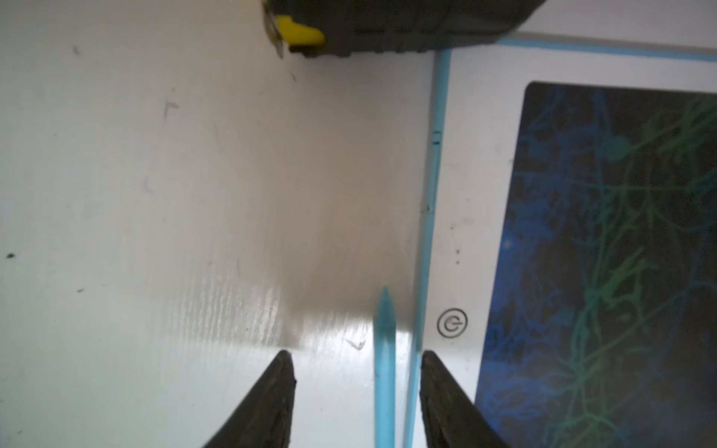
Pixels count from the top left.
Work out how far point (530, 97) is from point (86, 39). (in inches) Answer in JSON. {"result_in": 5.8}
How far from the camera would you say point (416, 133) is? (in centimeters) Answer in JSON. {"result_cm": 9.2}
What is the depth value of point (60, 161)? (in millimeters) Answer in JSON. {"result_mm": 84}
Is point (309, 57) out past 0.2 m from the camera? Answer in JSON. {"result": false}
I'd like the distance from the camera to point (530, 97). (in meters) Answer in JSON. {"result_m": 0.090}
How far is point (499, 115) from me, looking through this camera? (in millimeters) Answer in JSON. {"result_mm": 92}
